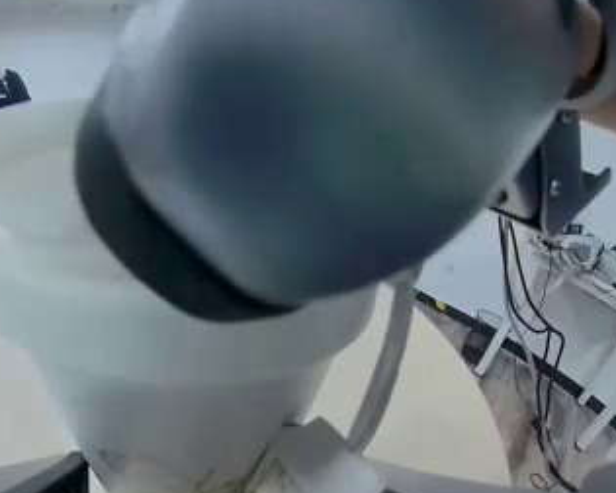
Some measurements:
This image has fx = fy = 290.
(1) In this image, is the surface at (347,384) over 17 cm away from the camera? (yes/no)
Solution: yes
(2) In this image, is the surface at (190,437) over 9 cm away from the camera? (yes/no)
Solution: no
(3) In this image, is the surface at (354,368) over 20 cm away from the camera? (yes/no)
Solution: yes
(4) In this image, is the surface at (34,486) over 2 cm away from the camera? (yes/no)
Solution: yes
